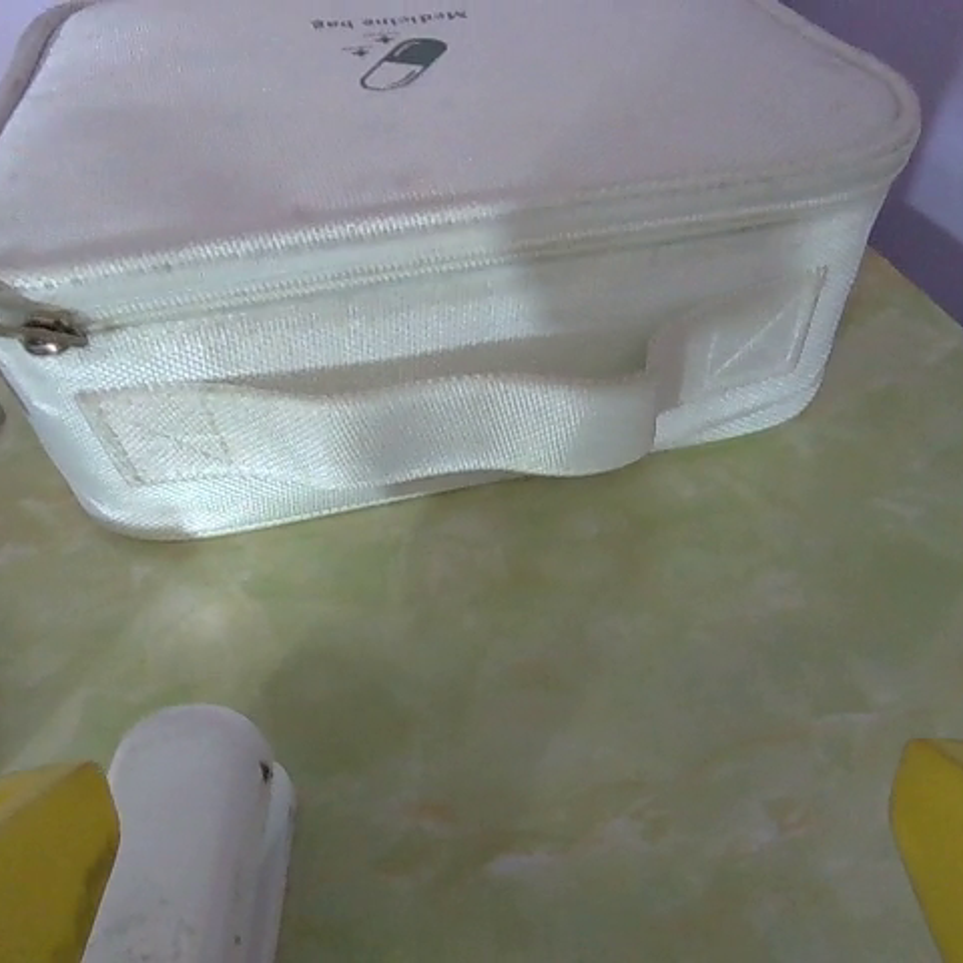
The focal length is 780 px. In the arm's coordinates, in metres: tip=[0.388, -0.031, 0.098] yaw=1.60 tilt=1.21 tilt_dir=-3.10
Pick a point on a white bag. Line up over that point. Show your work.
White bag: pixel (422, 261)
Where the gripper would land: below the picture
Offset right in the picture ≈ -0.014 m
Offset up in the picture ≈ 0.118 m
Picture right, in the arm's axes = (cos(yaw), sin(yaw)) = (cos(1.60), sin(1.60)) = (-0.029, 1.000)
Picture up, in the arm's axes = (-sin(yaw), cos(yaw)) = (-1.000, -0.029)
Move = offset right × picture right + offset up × picture up = -0.014 × (-0.029, 1.000) + 0.118 × (-1.000, -0.029) = (-0.118, -0.017) m
New position = tip + move = (0.388, -0.031) + (-0.118, -0.017) = (0.270, -0.048) m
Length of the move = √((-0.118)² + (-0.017)²) = 0.119 m
Lined up to begin with (within 0.02 m)? 0.119 ≥ 0.02, so no
